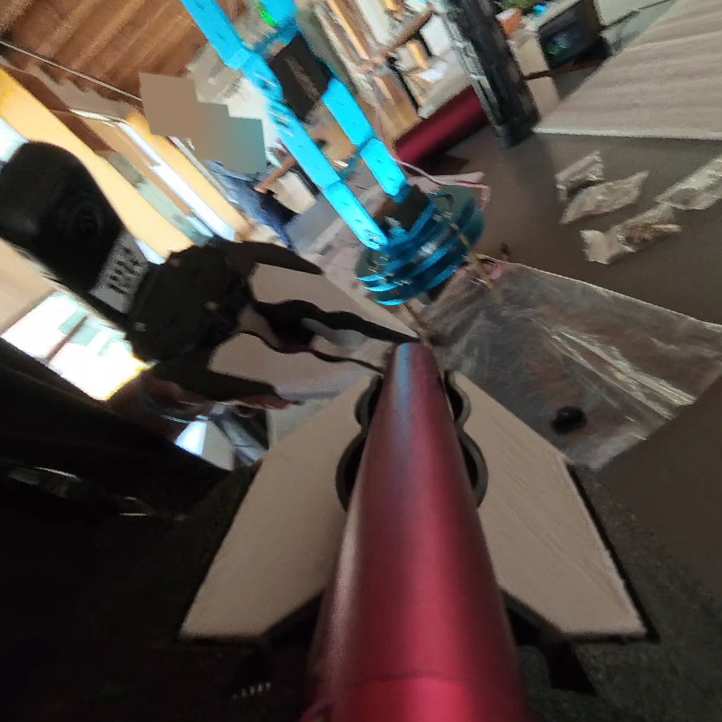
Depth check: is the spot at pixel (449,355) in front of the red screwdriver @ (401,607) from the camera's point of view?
No.
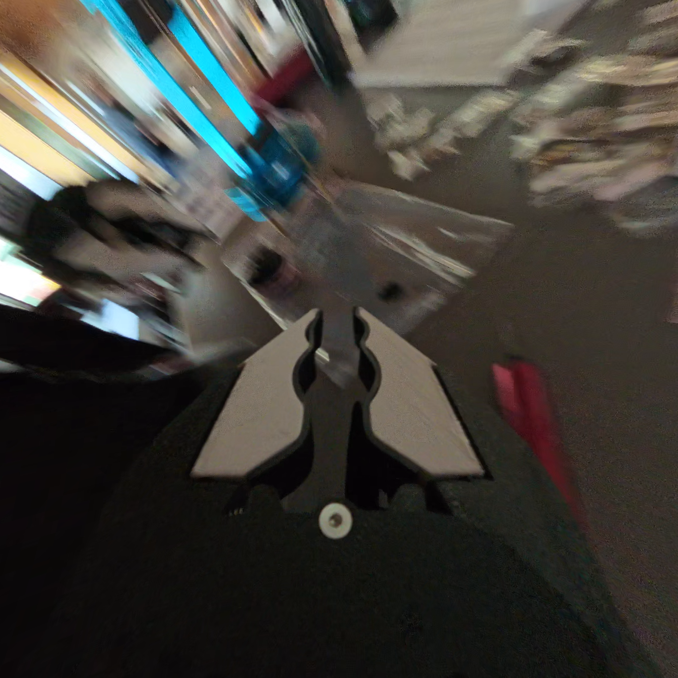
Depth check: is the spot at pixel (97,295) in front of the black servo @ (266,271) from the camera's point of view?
Yes.
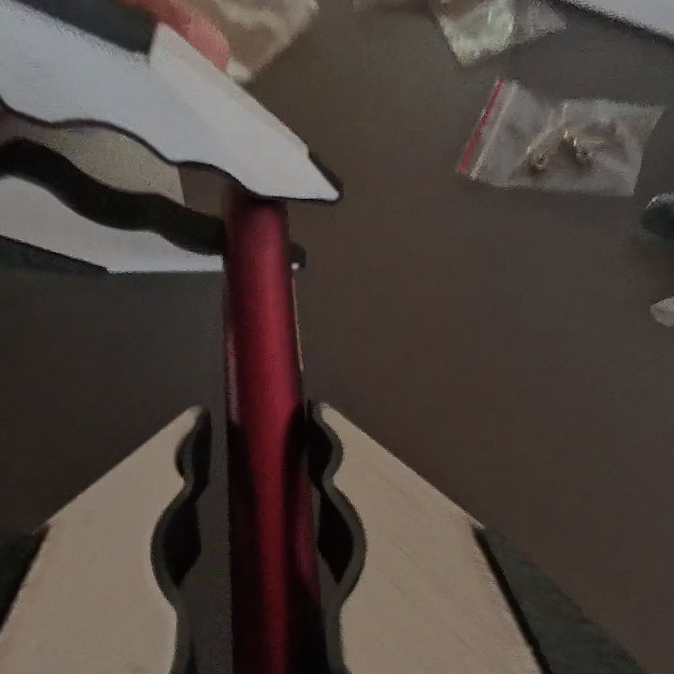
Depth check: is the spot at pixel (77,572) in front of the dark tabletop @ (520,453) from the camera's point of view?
Yes.
